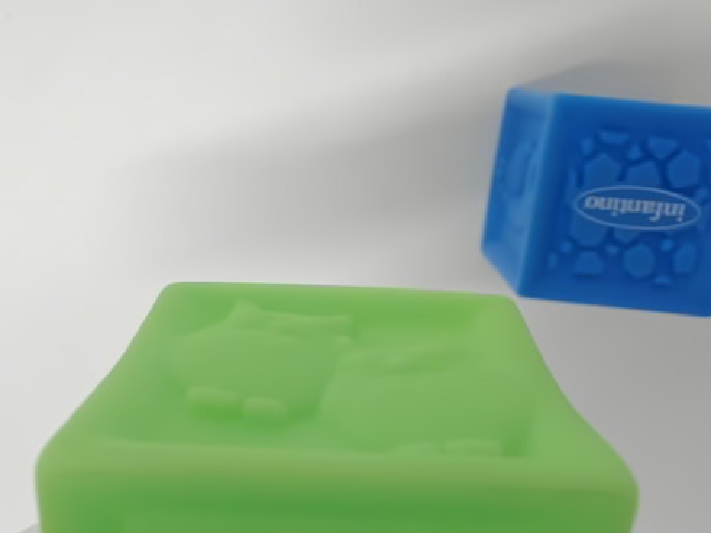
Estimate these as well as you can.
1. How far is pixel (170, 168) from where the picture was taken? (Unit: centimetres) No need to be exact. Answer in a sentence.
The distance between the lens and pixel (170, 168) is 23 centimetres.
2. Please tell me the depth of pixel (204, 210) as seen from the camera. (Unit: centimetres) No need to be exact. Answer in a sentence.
In this image, the depth of pixel (204, 210) is roughly 24 centimetres.
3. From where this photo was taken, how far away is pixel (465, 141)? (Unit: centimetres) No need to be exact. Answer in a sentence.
From where the picture was taken, pixel (465, 141) is about 23 centimetres away.
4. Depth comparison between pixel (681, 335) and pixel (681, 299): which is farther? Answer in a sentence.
Checking pixel (681, 335) against pixel (681, 299), the farther from the camera turns out to be pixel (681, 335).
